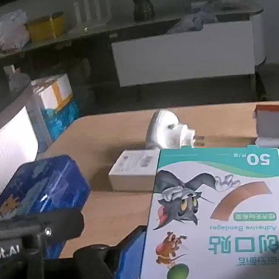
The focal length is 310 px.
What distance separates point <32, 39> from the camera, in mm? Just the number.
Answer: 1604
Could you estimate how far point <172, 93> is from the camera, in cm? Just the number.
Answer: 159.9
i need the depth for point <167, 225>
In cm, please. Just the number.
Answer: 13.0
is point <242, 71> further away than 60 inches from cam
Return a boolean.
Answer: False
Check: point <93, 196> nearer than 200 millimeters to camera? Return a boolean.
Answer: False
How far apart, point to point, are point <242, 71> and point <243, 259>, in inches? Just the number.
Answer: 47.2
